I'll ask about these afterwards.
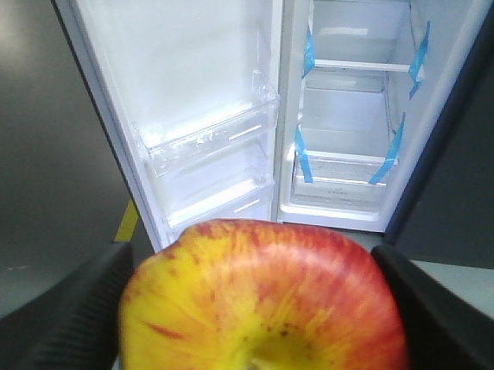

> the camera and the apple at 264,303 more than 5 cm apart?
yes
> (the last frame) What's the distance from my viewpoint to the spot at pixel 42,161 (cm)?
151.6
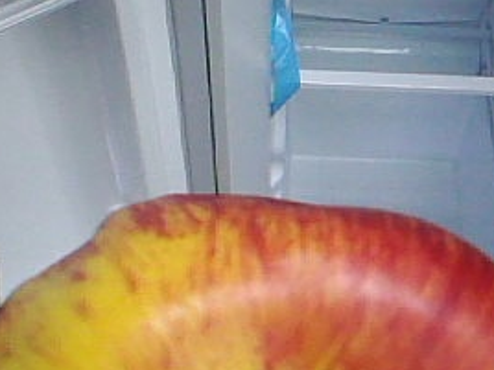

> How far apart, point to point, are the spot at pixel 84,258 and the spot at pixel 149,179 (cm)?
39.7
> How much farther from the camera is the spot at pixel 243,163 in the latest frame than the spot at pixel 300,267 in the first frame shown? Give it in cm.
61.1
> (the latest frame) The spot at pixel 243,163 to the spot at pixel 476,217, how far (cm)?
42.8
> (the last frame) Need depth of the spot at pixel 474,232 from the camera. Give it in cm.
104.4
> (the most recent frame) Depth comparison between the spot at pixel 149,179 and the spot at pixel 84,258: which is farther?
spot at pixel 149,179
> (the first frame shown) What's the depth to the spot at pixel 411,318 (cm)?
9.7
